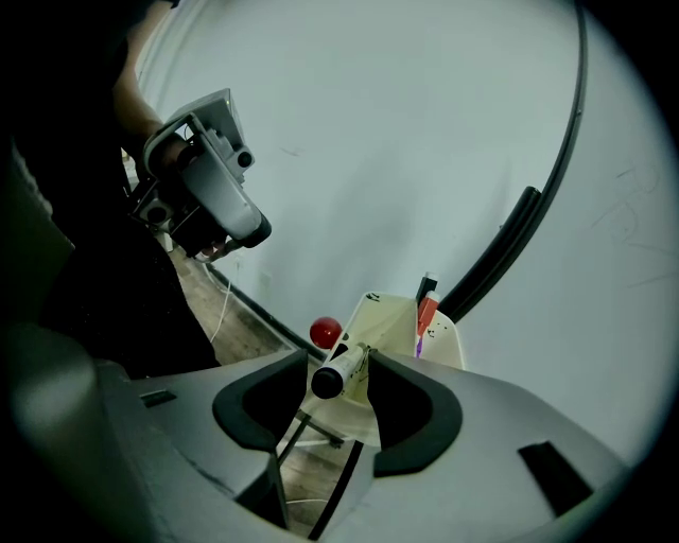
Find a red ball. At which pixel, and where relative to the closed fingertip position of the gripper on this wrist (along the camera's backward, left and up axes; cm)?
(326, 332), offset (-3.2, 0.6, -0.3)

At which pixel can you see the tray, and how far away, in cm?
[386,316], 17.6 cm

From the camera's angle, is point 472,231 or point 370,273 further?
point 370,273

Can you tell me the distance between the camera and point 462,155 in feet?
1.226

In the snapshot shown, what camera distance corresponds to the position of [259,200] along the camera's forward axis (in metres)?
0.735

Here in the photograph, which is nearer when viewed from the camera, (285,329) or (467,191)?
(467,191)

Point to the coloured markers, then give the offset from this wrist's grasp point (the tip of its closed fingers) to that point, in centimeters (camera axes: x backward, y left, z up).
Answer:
(424, 316), offset (-2.9, -8.5, 1.0)

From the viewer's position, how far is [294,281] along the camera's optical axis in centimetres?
83.0

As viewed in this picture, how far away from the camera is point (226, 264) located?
1.045m

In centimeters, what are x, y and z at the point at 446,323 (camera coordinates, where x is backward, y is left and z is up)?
(-15.5, -11.7, -5.9)

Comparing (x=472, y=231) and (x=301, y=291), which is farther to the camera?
(x=301, y=291)

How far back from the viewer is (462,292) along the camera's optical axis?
156 millimetres

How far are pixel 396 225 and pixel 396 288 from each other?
0.832 feet

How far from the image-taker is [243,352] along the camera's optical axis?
0.825m

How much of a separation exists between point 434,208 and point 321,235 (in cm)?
44.6

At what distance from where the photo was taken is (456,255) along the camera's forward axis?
49.5 cm

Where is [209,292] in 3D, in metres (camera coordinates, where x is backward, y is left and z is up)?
(-0.971, 0.954, -0.157)

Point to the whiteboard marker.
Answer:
[336,372]

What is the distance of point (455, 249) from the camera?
491 millimetres

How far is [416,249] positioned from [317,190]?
1.468 ft

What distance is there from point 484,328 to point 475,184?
22.74 inches
